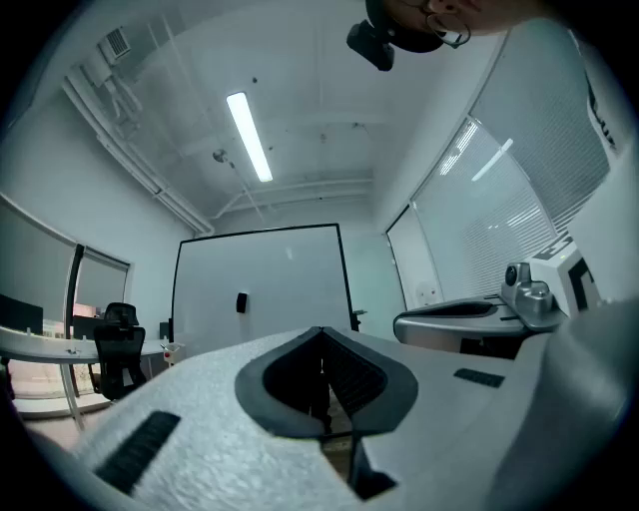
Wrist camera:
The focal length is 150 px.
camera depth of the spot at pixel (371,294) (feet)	7.8
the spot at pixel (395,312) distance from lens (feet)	7.4
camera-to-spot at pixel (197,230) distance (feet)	8.0
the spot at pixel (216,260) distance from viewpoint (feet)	2.8
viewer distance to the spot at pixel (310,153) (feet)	7.1
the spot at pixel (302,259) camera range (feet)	2.8
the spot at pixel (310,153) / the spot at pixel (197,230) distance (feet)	8.3
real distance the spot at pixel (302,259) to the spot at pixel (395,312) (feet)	7.1
